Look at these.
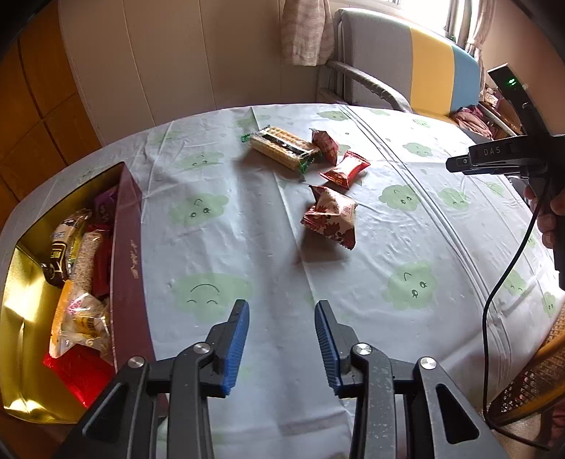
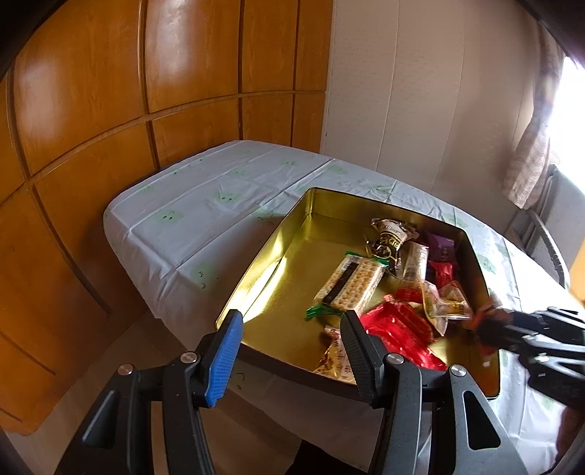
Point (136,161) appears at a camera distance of 49.2 cm.
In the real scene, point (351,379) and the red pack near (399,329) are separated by 8.0 cm, point to point.
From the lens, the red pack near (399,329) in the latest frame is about 20.4 cm away.
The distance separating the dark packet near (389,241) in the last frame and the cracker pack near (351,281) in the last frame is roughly 8.9 cm.
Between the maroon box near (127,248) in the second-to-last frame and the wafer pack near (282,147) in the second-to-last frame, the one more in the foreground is the maroon box.
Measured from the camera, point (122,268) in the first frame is 14.0 cm away.
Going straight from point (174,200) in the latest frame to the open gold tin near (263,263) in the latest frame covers 28.6 cm.
